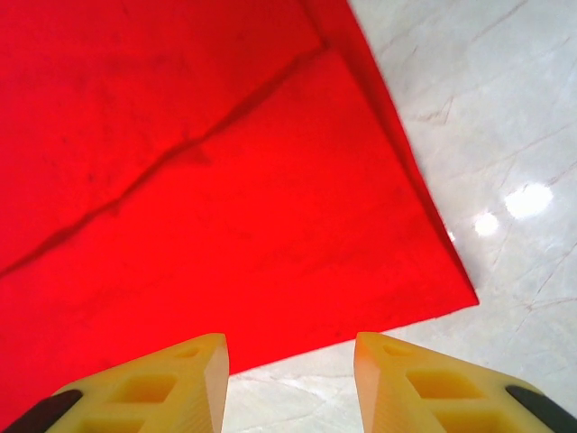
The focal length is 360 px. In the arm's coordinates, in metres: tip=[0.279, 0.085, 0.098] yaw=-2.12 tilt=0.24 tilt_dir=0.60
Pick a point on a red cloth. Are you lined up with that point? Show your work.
Red cloth: at (227, 185)
Spot straight below the gripper: (326, 228)
Gap right in the picture ≈ -0.048 m
Gap up in the picture ≈ 0.020 m
Picture right, in the arm's axes = (cos(yaw), sin(yaw)) = (cos(-2.12), sin(-2.12)) = (-0.522, -0.853)
Picture up, in the arm's axes = (-sin(yaw), cos(yaw)) = (0.853, -0.522)
Move = gap right * picture right + gap up * picture up = -0.048 * (-0.522, -0.853) + 0.020 * (0.853, -0.522) = (0.042, 0.031) m
Goal = tip + move = (0.279, 0.085) + (0.042, 0.031) = (0.321, 0.116) m
Distance to move = sqrt(0.042^2 + 0.031^2) = 0.052 m
Lined up (within 0.02 m)? 0.052 >= 0.02, so no
